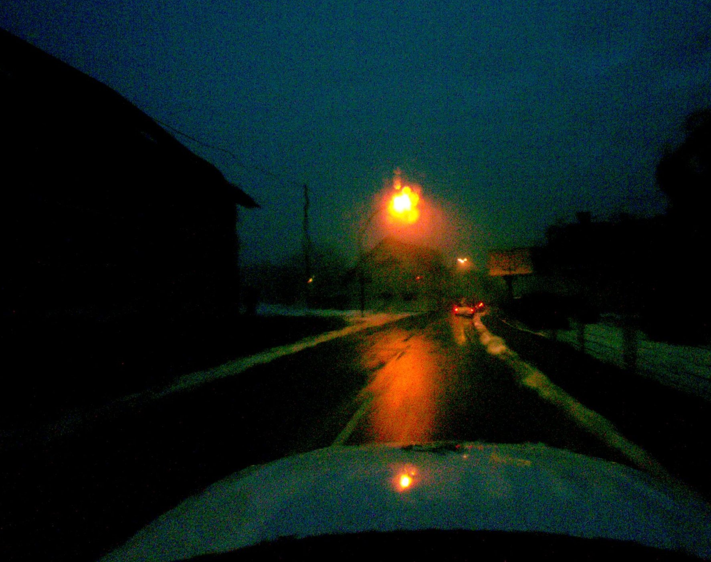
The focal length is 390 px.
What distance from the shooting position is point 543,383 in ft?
19.6

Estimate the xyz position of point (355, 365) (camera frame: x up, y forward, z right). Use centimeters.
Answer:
(-191, 900, 0)

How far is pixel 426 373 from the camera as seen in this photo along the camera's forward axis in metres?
7.55

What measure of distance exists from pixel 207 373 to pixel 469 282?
19.4 m

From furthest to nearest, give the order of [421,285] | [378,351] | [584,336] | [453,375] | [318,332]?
[421,285] > [318,332] > [378,351] > [584,336] > [453,375]

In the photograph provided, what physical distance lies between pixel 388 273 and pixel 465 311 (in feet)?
60.9

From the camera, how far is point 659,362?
616 centimetres

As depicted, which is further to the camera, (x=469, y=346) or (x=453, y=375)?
(x=469, y=346)

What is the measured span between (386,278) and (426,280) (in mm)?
5545

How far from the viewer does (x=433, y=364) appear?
8670 millimetres

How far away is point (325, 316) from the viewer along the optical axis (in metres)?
26.6

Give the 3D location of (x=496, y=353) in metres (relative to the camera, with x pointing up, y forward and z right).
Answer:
(-1.94, 10.01, 3.78)

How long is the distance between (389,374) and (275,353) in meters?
4.24

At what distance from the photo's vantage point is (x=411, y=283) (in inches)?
1998

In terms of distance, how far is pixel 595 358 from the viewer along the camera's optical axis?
7.91 meters

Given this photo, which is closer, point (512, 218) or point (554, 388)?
point (554, 388)

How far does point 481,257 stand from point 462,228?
2.24 metres

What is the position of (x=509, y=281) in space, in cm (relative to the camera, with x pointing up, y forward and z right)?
(2, 2373, 982)

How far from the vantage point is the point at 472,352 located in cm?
1055

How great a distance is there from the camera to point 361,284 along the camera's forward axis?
53804 millimetres

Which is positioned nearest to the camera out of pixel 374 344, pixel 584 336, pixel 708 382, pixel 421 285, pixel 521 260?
pixel 708 382

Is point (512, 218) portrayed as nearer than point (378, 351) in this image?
No

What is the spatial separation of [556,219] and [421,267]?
2843 centimetres
